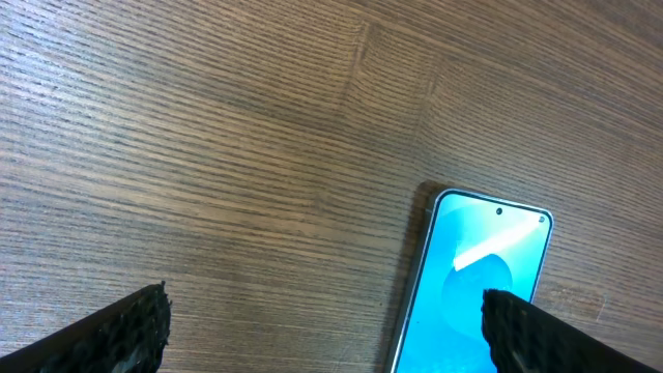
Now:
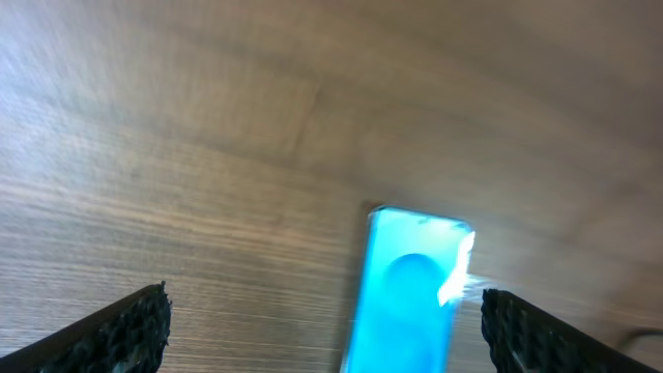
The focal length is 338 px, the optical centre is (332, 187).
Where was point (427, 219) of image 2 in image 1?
[500, 208]
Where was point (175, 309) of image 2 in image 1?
[178, 316]
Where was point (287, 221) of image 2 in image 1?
[323, 206]
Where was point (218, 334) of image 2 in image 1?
[232, 346]
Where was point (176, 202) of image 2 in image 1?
[177, 178]
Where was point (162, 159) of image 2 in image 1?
[156, 117]
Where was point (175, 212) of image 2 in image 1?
[176, 192]
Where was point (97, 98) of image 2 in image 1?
[61, 26]
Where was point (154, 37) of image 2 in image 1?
out of view
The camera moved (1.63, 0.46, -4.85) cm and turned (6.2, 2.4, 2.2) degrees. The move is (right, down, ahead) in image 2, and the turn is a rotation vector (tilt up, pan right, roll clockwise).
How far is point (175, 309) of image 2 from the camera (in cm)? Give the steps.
Same point in image 1: (178, 316)
Lens distortion: small
With the camera's turn undone = (178, 316) rotated by (-6.2, -2.4, -2.2) degrees = (158, 370)
Shift in y = 370 - 309 = 61 px
Pixels from centre = 370 - 187 = 183 px
Depth = (focal length · move down - pixels from centre · move ahead) / shift = (338 · 0.46 - 183 · (-4.85)) / 61 = (155.48 - (-887.55)) / 61 = 1043.03 / 61 = 17.1 cm
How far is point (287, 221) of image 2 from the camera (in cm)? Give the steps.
Same point in image 1: (323, 206)
Lens distortion: small
With the camera's turn undone = (323, 206) rotated by (-6.2, -2.4, -2.2) degrees = (310, 244)
Shift in x = 310 - 287 = 23 px
Pixels from centre = 310 - 332 = -22 px
Depth = (focal length · move right - pixels from centre · move ahead) / shift = (338 · 1.63 - (-22) · (-4.85)) / 23 = (550.94 - 106.7) / 23 = 444.24 / 23 = 19.3 cm
